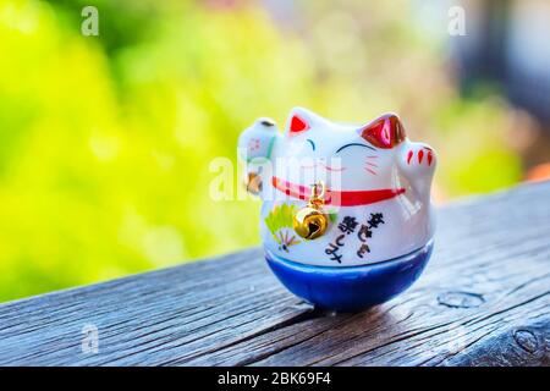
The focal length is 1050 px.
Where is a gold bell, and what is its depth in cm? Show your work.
Position in the image: (312, 215)
Edges: (306, 238), (320, 181)
Size in pixels = √((320 - 306)² + (238 - 181)²) = 59 px
Actual size ≈ 1.7 cm
Distance = focal length × actual size / size in pixels = 1050 × 1.7 / 59 = 30.3 cm
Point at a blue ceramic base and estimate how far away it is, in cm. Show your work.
Position in the image: (350, 280)
Edges: (284, 284), (421, 273)
Size in pixels = √((421 - 284)² + (284 - 273)²) = 137 px
Actual size ≈ 4.1 cm
Distance = focal length × actual size / size in pixels = 1050 × 4.1 / 137 = 31.4 cm
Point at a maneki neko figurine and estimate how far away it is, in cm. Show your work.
Position in the image: (341, 205)
Edges: (270, 120), (402, 288)
Size in pixels = √((402 - 270)² + (288 - 120)²) = 214 px
Actual size ≈ 6.3 cm
Distance = focal length × actual size / size in pixels = 1050 × 6.3 / 214 = 30.9 cm
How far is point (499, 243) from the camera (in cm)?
38.0
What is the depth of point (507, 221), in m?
0.400
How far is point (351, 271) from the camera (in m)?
0.308
